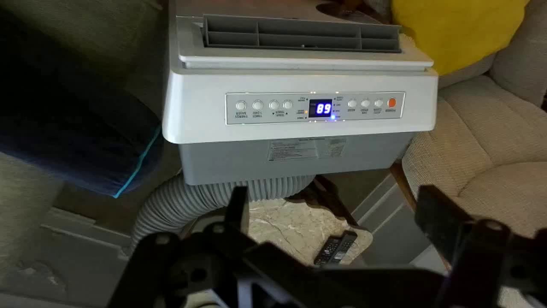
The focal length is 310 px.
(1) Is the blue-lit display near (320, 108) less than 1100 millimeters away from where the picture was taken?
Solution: yes
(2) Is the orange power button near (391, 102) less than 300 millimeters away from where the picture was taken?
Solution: no
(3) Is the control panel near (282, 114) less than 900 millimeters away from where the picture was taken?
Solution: yes
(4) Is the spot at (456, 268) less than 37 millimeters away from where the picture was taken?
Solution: no
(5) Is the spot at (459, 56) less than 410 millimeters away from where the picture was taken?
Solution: no
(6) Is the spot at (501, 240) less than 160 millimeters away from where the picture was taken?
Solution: yes
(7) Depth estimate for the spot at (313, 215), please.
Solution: around 987 millimeters
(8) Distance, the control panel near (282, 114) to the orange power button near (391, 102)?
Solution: around 202 millimeters
